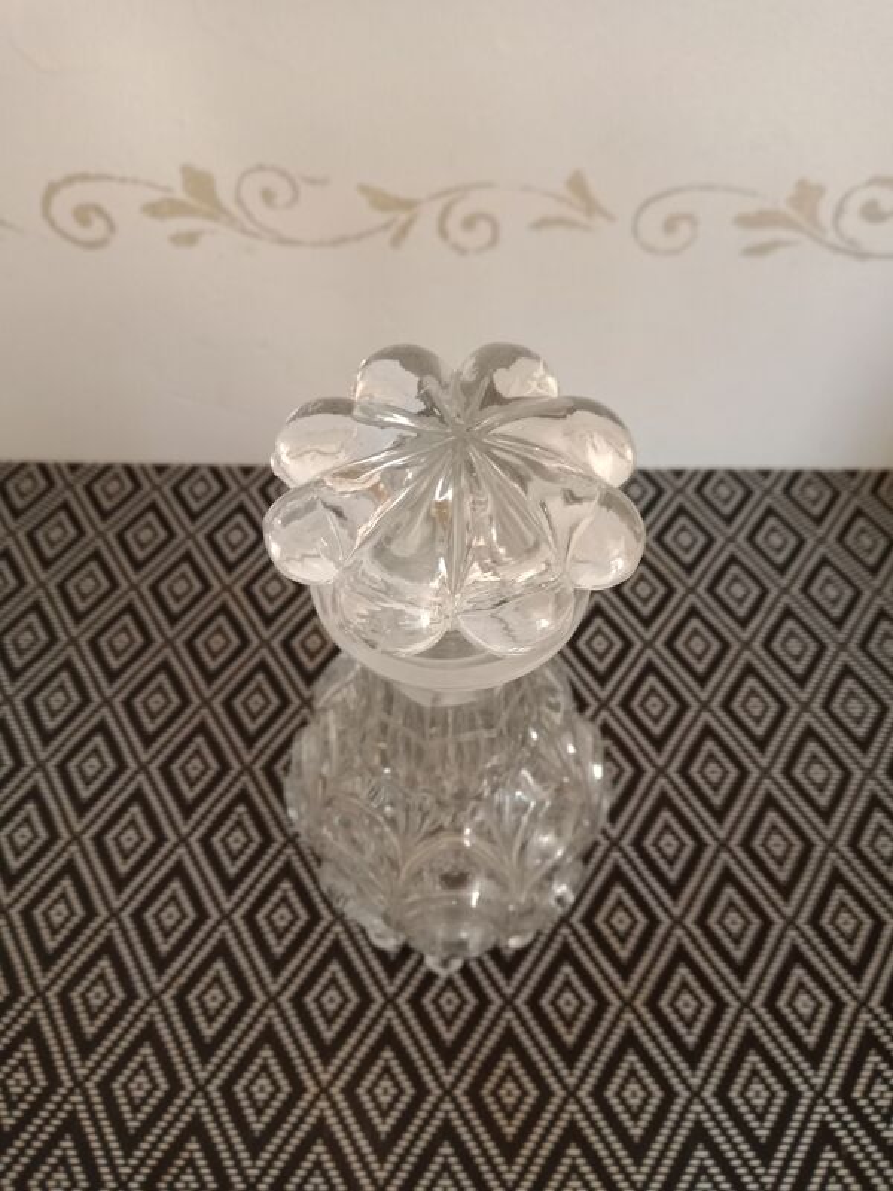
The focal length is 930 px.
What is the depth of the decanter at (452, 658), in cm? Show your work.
Edges: (428, 351), (448, 973)
True size ≈ 17.6 cm
Size in the image = √((448 - 428)² + (973 - 351)²) = 622 px
Depth = focal length × true size / size in the image = 930 × 17.6 / 622 = 26.3 cm
